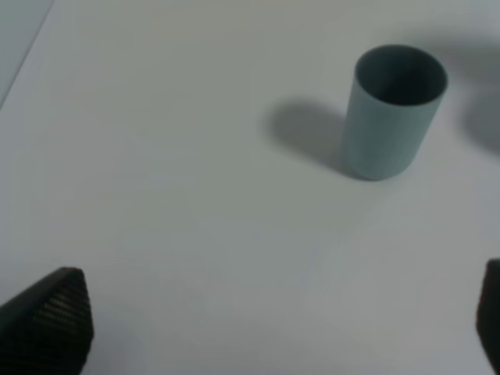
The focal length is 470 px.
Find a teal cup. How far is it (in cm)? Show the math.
Pixel: (400, 83)
Opposite edges: (382, 179), (406, 46)
Apparent span = √((406 - 382)² + (179 - 46)²) = 135 px
Actual span ≈ 11.2 cm
Depth = focal length × actual span / apparent span = 470 × 11.2 / 135 = 39.0 cm
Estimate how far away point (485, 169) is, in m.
0.427
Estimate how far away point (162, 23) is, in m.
0.561
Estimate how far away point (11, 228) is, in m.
0.398
